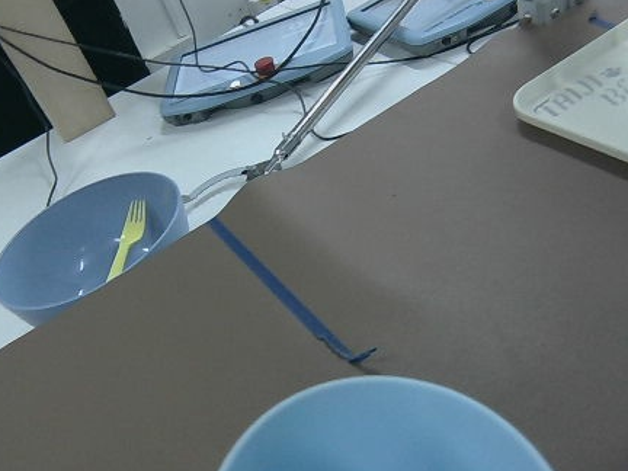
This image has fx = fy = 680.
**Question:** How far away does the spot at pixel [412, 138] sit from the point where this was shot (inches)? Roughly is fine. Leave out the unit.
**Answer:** 23

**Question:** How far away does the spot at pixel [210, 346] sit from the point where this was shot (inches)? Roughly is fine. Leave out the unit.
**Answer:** 18

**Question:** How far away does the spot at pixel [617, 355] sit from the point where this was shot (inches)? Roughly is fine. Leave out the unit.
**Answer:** 14

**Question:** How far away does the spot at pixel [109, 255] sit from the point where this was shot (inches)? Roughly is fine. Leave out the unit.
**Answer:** 28

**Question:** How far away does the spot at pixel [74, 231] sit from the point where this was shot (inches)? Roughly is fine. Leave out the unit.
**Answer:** 29

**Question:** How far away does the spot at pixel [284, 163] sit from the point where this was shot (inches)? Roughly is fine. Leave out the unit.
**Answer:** 32

